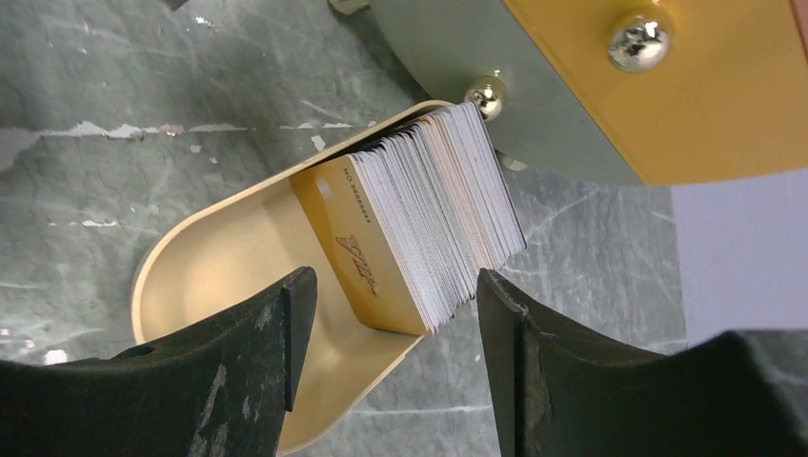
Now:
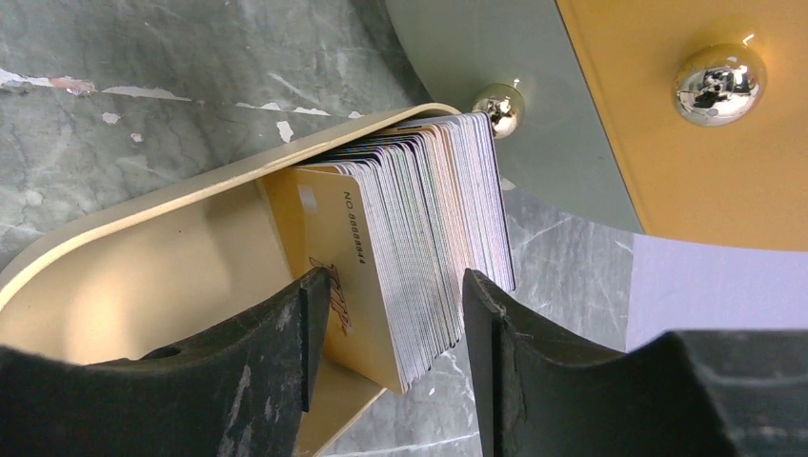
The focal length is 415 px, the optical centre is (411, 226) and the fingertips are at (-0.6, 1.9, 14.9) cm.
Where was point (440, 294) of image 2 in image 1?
[455, 253]
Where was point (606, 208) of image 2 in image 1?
[606, 169]
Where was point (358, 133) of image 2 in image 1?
[369, 131]
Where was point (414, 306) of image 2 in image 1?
[430, 261]
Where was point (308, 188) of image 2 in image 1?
[321, 177]
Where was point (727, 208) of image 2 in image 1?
[701, 143]
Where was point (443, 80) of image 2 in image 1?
[438, 82]
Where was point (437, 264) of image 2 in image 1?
[447, 227]
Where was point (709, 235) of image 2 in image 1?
[698, 173]
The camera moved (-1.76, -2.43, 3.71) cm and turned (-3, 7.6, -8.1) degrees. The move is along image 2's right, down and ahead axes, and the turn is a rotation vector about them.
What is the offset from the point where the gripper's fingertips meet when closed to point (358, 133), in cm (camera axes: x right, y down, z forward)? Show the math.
Match in image 1: (369, 131)
Lens distortion: small
Without the rotation = (369, 131) rotated by (3, -7.6, 8.1) degrees = (328, 97)
Parallax in y = 97 - 133 = -36 px
Pixels from centre = 97 - 226 = -129 px
Depth = (focal length × move down - pixels from centre × move ahead) / parallax = (415 × (-2.43) - (-129) × 3.71) / (-36) = (-1008.45 - (-478.59)) / (-36) = -529.86 / (-36) = 14.7 cm
Right of the camera = (x - centre x) × depth / focal length = (358 - 411) × 14.7 / 415 = -1.9 cm
Down from the camera = (y - centre y) × depth / focal length = (133 - 226) × 14.7 / 415 = -3.3 cm
From the fingertips = (right, down, depth) - fingertips = (-1.9, -3.3, 14.7) - (-0.6, 1.9, 14.9) = (-1.3, -5.2, -0.2) cm
Would the fingertips close on that exact spot? no
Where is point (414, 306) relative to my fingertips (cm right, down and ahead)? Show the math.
Match in image 1: (430, 261)
Lens distortion: small
Without the rotation = (430, 261) rotated by (3, -7.6, 8.1) degrees = (371, 238)
Parallax in y = 238 - 306 = -68 px
Pixels from centre = 238 - 226 = 12 px
Depth = (focal length × move down - pixels from centre × move ahead) / parallax = (415 × (-2.43) - 12 × 3.71) / (-68) = (-1008.45 - 44.52) / (-68) = -1052.97 / (-68) = 15.5 cm
Right of the camera = (x - centre x) × depth / focal length = (414 - 411) × 15.5 / 415 = 0.1 cm
Down from the camera = (y - centre y) × depth / focal length = (306 - 226) × 15.5 / 415 = 3.0 cm
From the fingertips = (right, down, depth) - fingertips = (0.1, 3.0, 15.5) - (-0.6, 1.9, 14.9) = (0.7, 1.1, 0.6) cm
Would the fingertips close on that exact spot? maybe
